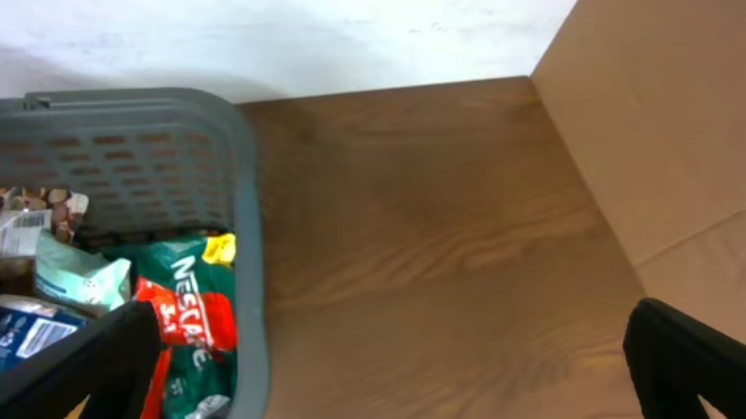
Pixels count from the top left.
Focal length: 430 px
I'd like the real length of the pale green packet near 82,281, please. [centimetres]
8.9 cm
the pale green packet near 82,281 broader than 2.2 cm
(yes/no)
yes
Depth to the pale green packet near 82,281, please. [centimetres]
38.6 cm
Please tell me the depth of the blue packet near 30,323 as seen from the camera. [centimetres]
35.5 cm
